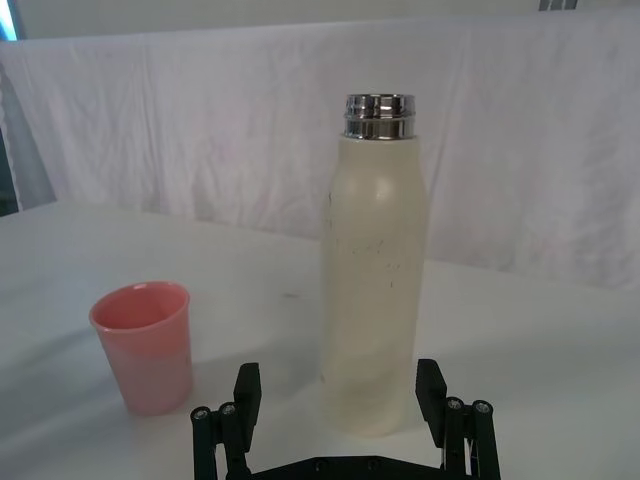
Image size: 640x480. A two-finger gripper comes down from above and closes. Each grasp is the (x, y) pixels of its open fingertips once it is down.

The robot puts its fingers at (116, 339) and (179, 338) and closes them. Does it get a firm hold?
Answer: No

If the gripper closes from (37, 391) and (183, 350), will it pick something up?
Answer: No

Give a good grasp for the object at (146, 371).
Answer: [[81, 353], [206, 320]]

